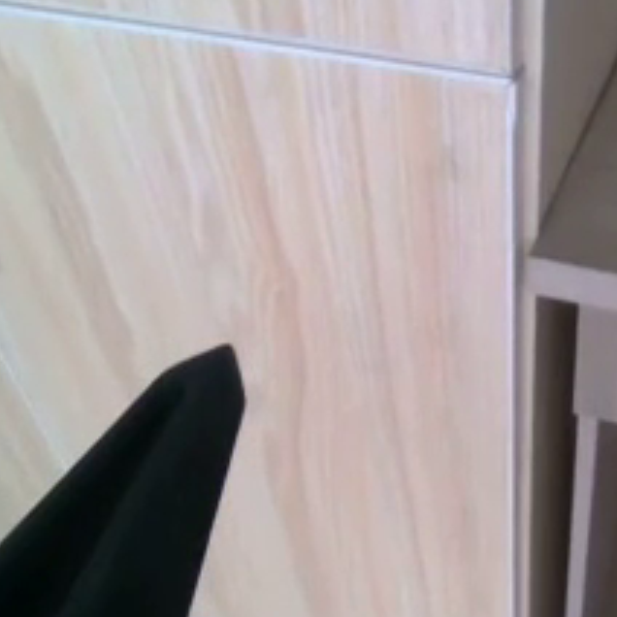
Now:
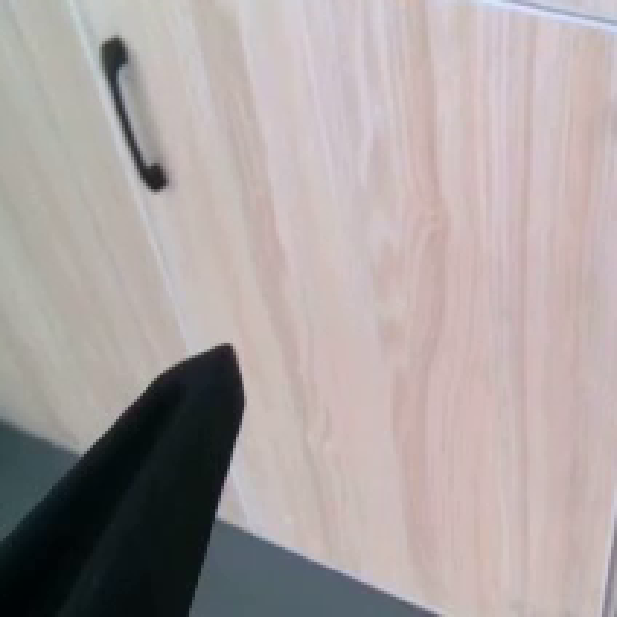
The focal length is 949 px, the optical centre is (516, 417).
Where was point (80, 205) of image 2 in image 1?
out of view
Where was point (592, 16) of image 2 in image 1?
[414, 60]
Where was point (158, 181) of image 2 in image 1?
out of view
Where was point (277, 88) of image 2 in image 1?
[91, 156]
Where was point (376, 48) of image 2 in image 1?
[191, 107]
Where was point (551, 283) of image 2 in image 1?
[412, 334]
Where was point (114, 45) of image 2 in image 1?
out of view
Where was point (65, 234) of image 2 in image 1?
out of view
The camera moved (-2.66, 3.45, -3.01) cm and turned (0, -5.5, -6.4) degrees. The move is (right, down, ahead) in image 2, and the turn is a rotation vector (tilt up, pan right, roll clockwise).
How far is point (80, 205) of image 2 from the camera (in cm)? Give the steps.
In image 1: out of view, so can't triangulate
Depth ~ 82.3 cm
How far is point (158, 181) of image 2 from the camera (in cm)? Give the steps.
In image 1: out of view, so can't triangulate
Depth ~ 73.3 cm
